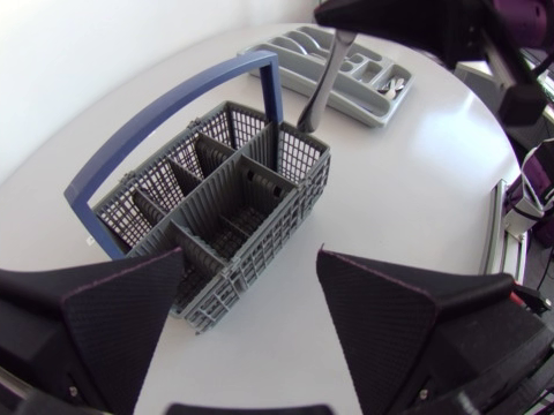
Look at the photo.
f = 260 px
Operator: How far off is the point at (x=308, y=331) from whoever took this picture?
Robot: In camera coordinates, the point at (x=308, y=331) has a depth of 276 millimeters.
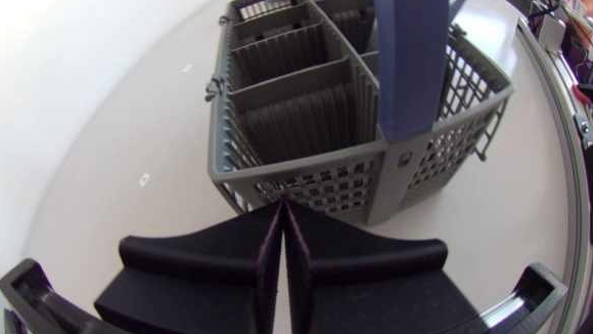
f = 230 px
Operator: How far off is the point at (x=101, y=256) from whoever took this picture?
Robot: In camera coordinates, the point at (x=101, y=256) has a depth of 207 millimeters.
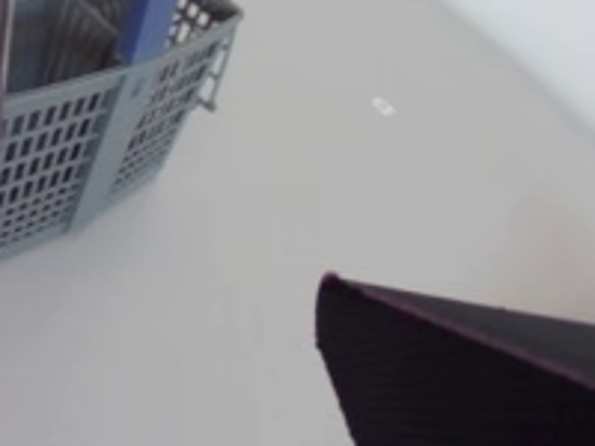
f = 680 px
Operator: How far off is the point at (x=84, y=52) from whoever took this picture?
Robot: In camera coordinates, the point at (x=84, y=52) has a depth of 268 millimeters.
